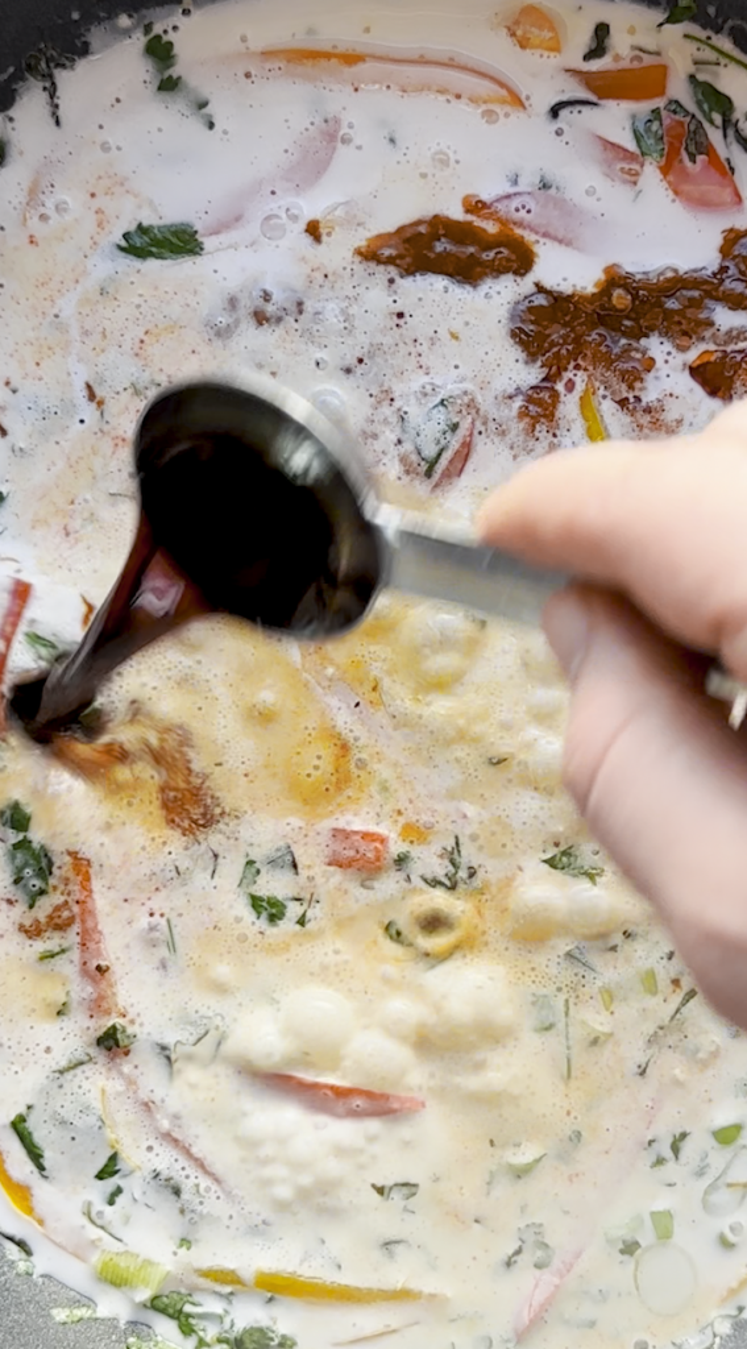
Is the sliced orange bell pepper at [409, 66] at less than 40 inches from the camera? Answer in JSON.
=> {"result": true}
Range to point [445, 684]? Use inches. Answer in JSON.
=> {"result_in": 14}
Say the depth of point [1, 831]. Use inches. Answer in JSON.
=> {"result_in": 14}
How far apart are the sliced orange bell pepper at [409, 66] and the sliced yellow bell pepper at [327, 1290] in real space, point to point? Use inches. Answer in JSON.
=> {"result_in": 9}
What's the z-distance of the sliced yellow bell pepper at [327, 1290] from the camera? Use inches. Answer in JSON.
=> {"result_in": 14}
